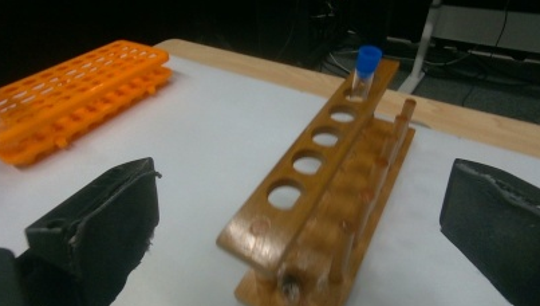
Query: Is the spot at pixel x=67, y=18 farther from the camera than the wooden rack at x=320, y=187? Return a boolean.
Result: True
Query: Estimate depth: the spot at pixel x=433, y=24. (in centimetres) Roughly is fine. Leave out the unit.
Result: 140
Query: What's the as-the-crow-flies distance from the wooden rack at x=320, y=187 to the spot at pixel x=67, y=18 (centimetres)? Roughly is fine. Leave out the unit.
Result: 124
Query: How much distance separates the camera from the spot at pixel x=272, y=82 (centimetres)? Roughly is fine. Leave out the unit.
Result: 48
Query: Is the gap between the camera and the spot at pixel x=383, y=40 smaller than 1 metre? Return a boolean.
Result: False
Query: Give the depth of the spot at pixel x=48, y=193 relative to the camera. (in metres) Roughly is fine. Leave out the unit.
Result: 0.30
